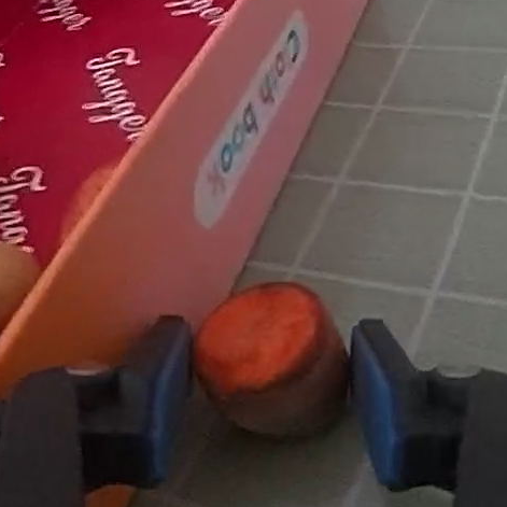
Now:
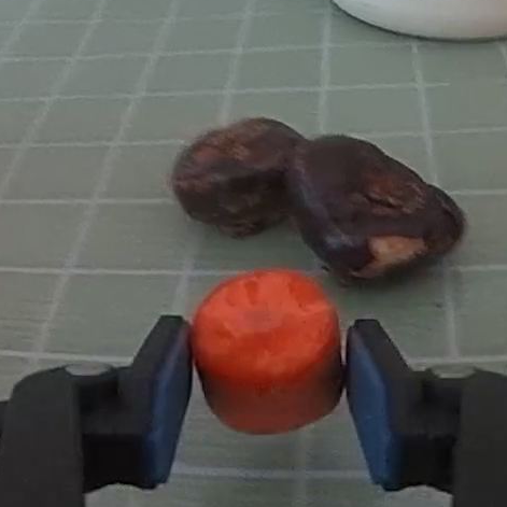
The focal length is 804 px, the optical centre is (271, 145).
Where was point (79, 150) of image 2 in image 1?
out of view
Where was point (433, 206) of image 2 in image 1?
out of view
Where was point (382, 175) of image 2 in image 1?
out of view
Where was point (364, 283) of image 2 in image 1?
out of view
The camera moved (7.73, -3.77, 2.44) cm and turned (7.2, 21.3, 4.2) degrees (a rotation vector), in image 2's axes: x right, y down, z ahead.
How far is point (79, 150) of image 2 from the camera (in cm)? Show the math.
Same point in image 1: out of view, so can't triangulate
Depth ≈ 28.2 cm
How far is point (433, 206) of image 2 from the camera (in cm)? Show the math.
Same point in image 1: out of view, so can't triangulate
Depth ≈ 20.6 cm
